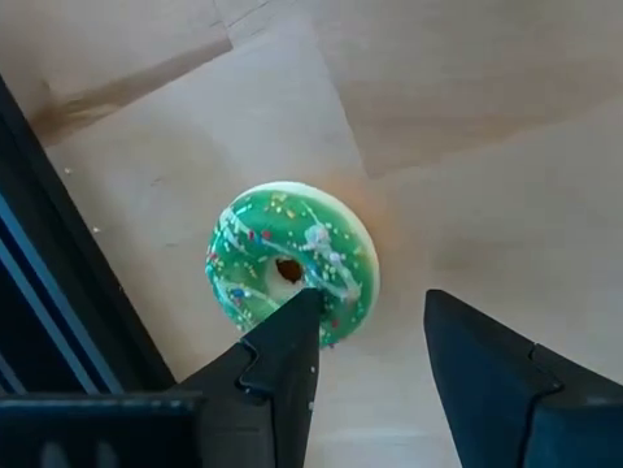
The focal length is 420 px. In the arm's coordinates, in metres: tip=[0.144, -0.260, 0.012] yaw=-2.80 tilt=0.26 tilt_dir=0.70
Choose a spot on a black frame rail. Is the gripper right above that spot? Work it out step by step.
Black frame rail: at (0, 234)
Going straight down, the gripper lands at: (380, 308)
Error right in the picture ≈ -0.118 m
Error up in the picture ≈ 0.011 m
Picture right, in the arm's axes = (cos(yaw), sin(yaw)) = (cos(-2.80), sin(-2.80)) = (-0.942, -0.335)
Picture up, in the arm's axes = (-sin(yaw), cos(yaw)) = (0.335, -0.942)
Move = error right × picture right + error up × picture up = -0.118 × (-0.942, -0.335) + 0.011 × (0.335, -0.942) = (0.115, 0.029) m
Goal = tip + move = (0.144, -0.260) + (0.115, 0.029) = (0.259, -0.231) m
Length of the move = √(0.115² + 0.029²) = 0.119 m
Lined up (within 0.02 m)? 0.119 ≥ 0.02, so no
